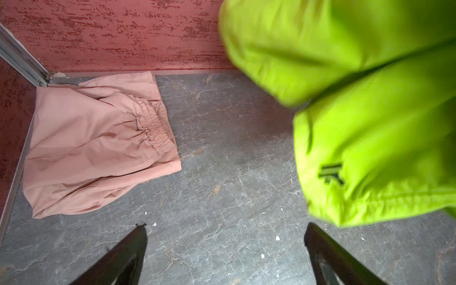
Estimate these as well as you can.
Is it a move to the right to line the TCP up with the pink shorts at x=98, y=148?
No
Tell me whether the jaws would still fall short of the pink shorts once pushed 40 centimetres along their axis.
No
